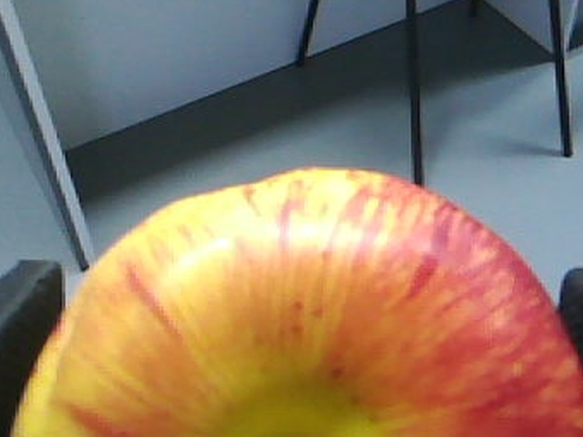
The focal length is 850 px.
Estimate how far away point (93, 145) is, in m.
1.809
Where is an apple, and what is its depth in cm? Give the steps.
Pixel: (308, 363)
Endpoints: (38, 361), (578, 361)
Apparent size = 578 - 38 = 540 px
True size: about 6.2 cm
Depth = focal length * true size / apparent size = 850 * 6.2 / 540 = 9.8 cm
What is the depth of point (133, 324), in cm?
9.3
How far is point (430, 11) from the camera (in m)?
2.120
